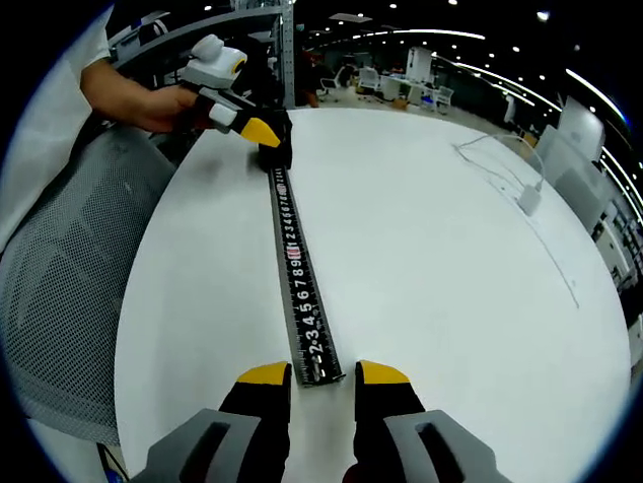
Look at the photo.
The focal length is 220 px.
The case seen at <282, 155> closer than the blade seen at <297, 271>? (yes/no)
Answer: No
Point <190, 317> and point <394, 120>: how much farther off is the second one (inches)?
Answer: 12.7
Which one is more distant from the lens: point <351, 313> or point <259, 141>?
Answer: point <259, 141>
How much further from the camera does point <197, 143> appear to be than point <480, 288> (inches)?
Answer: 9.4
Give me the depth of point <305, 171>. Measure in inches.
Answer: 10.6
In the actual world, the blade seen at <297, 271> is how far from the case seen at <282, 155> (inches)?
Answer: 7.0
